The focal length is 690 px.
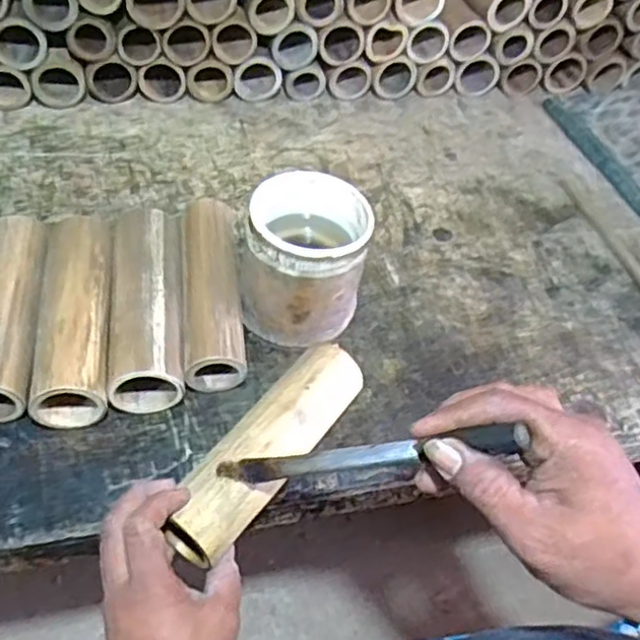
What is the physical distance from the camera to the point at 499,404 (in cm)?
33.7

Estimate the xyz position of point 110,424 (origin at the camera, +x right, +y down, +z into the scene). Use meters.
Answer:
(-0.162, 0.080, 0.528)

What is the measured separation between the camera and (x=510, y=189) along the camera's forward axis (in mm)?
769

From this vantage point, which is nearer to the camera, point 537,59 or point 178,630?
point 178,630

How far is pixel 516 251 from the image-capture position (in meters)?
0.700

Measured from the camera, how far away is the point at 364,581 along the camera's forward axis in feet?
3.291

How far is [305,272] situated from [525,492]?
251mm

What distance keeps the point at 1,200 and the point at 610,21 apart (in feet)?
2.482

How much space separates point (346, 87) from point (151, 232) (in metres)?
0.388

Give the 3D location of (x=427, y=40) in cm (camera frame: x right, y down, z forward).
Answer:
(12.9, -33.8, 81.9)

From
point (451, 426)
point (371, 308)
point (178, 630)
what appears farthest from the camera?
point (371, 308)

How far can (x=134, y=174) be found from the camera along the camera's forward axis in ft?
2.333

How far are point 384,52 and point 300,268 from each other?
416 millimetres

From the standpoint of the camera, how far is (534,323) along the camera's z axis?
640 mm

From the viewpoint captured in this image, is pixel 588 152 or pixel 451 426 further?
pixel 588 152

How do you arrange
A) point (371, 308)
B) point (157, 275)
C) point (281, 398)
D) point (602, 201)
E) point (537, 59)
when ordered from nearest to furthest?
point (281, 398)
point (157, 275)
point (371, 308)
point (602, 201)
point (537, 59)

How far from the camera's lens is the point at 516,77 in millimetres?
903

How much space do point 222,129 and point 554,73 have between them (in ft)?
1.506

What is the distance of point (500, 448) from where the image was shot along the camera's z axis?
0.335 meters

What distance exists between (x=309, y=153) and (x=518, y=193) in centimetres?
23.7

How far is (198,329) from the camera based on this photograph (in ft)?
1.770

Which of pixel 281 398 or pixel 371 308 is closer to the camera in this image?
pixel 281 398

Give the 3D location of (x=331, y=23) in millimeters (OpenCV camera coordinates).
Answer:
(13, -337, 767)
